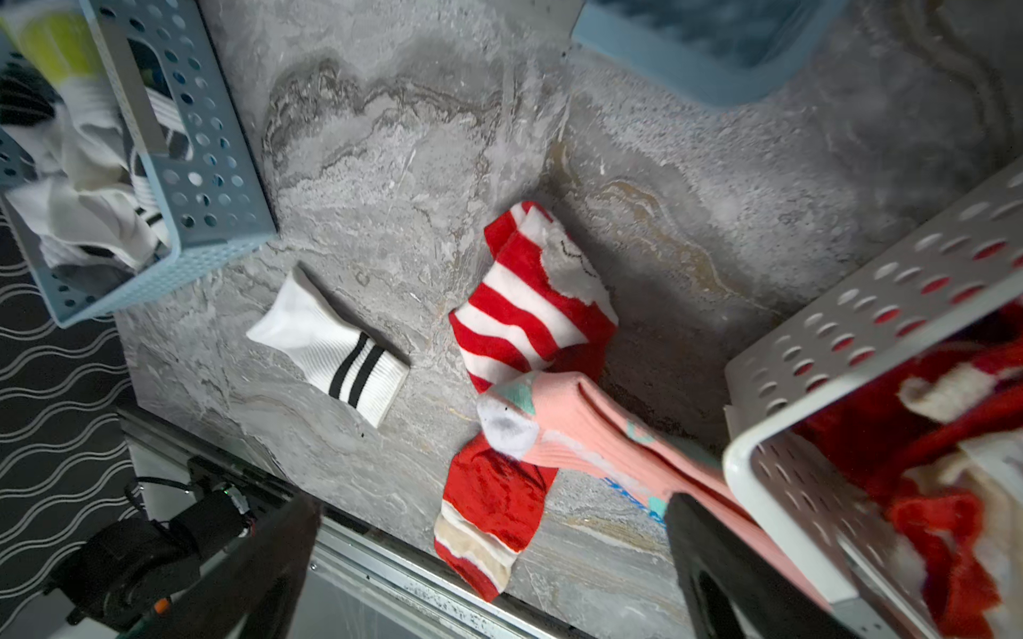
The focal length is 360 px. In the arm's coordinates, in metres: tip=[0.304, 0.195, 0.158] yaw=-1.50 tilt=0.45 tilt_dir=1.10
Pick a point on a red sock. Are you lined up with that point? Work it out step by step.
Red sock: pixel (537, 318)
Going straight down, the gripper lands at: (559, 399)
Gap right in the image ≈ -0.023 m
Gap up in the image ≈ 0.023 m
Image right, in the arm's axes = (cos(yaw), sin(yaw)) = (cos(-1.50), sin(-1.50)) = (0.071, -0.997)
Image up, in the arm's axes = (-sin(yaw), cos(yaw)) = (0.997, 0.071)
Move = gap right * image right + gap up * image up = -0.023 * (0.071, -0.997) + 0.023 * (0.997, 0.071) = (0.021, 0.025) m
New position = tip + move = (0.304, 0.195) + (0.021, 0.025) = (0.325, 0.220) m
Distance to move = sqrt(0.021^2 + 0.025^2) = 0.033 m
Lined up (within 0.02 m)? 0.033 >= 0.02, so no
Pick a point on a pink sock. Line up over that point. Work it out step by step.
Pink sock: pixel (552, 420)
Going straight down, the gripper lands at: (559, 399)
Gap right in the image ≈ -0.005 m
Gap up in the image ≈ -0.015 m
Image right, in the arm's axes = (cos(yaw), sin(yaw)) = (cos(-1.50), sin(-1.50)) = (0.071, -0.997)
Image up, in the arm's axes = (-sin(yaw), cos(yaw)) = (0.997, 0.071)
Move = gap right * image right + gap up * image up = -0.005 * (0.071, -0.997) + (-0.015) * (0.997, 0.071) = (-0.015, 0.004) m
New position = tip + move = (0.304, 0.195) + (-0.015, 0.004) = (0.289, 0.199) m
Distance to move = sqrt((-0.015)^2 + 0.004^2) = 0.016 m
Lined up before the move (within 0.02 m)? 0.016 < 0.02, so yes
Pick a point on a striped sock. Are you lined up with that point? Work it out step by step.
Striped sock: pixel (349, 367)
Going straight down, the gripper lands at: (559, 399)
Gap right in the image ≈ -0.193 m
Gap up in the image ≈ -0.042 m, after correcting for the viewing angle (in raw pixels, the point is above the landing spot)
Image right, in the arm's axes = (cos(yaw), sin(yaw)) = (cos(-1.50), sin(-1.50)) = (0.071, -0.997)
Image up, in the arm's axes = (-sin(yaw), cos(yaw)) = (0.997, 0.071)
Move = gap right * image right + gap up * image up = -0.193 * (0.071, -0.997) + (-0.042) * (0.997, 0.071) = (-0.056, 0.189) m
New position = tip + move = (0.304, 0.195) + (-0.056, 0.189) = (0.248, 0.384) m
Distance to move = sqrt((-0.056)^2 + 0.189^2) = 0.197 m
Lined up (within 0.02 m)? 0.197 >= 0.02, so no
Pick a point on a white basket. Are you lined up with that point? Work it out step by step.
White basket: pixel (854, 318)
Going straight down, the gripper lands at: (559, 399)
Gap right in the image ≈ 0.105 m
Gap up in the image ≈ 0.039 m
Image right, in the arm's axes = (cos(yaw), sin(yaw)) = (cos(-1.50), sin(-1.50)) = (0.071, -0.997)
Image up, in the arm's axes = (-sin(yaw), cos(yaw)) = (0.997, 0.071)
Move = gap right * image right + gap up * image up = 0.105 * (0.071, -0.997) + 0.039 * (0.997, 0.071) = (0.046, -0.102) m
New position = tip + move = (0.304, 0.195) + (0.046, -0.102) = (0.350, 0.093) m
Distance to move = sqrt(0.046^2 + (-0.102)^2) = 0.112 m
Lined up (within 0.02 m)? 0.112 >= 0.02, so no
